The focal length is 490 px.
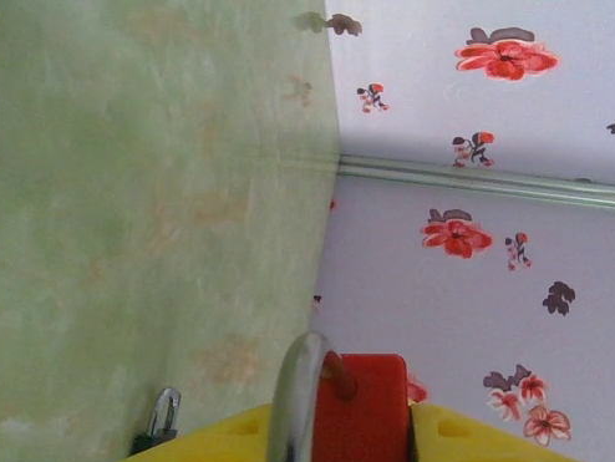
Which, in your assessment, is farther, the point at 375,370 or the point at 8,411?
the point at 8,411

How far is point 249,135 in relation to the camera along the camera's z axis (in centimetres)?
35.8

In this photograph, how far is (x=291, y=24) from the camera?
0.430 meters

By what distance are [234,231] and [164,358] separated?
11.4cm

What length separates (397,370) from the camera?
0.082 meters

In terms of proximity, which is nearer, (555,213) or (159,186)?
(159,186)

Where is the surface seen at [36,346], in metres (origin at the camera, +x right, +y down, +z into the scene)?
(-0.090, 0.039, 0.168)

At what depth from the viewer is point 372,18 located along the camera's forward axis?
1.841 ft

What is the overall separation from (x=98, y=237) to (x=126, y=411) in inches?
3.51

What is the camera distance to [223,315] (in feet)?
1.150

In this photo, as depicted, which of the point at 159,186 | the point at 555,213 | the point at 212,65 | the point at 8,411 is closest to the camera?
the point at 8,411

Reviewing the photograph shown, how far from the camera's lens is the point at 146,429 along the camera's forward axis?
0.820 feet

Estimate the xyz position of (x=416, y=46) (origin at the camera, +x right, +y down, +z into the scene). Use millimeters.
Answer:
(132, -222, 588)

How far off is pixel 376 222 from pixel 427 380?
0.898 feet

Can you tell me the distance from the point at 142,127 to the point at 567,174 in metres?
0.758

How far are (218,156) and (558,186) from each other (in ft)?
2.239

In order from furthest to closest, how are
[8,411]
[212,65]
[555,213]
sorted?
[555,213]
[212,65]
[8,411]

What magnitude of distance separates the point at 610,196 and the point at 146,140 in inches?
31.69

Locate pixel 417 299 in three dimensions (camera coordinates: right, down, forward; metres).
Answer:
(0.180, 0.112, 0.784)

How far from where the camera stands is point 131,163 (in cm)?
21.1

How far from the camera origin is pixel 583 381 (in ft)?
2.328

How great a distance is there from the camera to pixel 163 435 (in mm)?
252

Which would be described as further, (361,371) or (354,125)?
(354,125)
